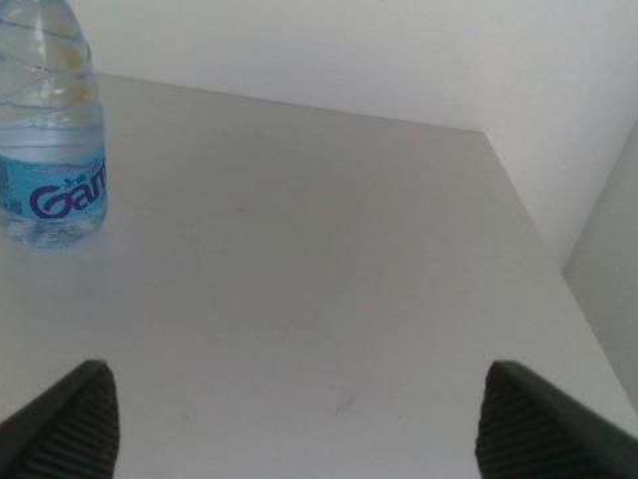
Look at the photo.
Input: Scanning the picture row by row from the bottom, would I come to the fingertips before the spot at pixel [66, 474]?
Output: no
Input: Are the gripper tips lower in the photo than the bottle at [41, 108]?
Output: yes
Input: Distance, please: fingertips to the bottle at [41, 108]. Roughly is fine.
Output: 255 mm
